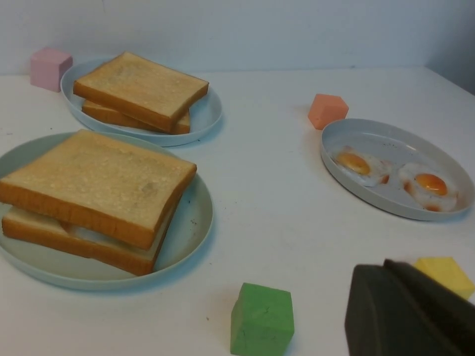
the pink block located at [52, 61] width: 0.039 metres
larger camera distance the top toast slice located at [103, 184] or the sandwich located at [103, 113]: the sandwich
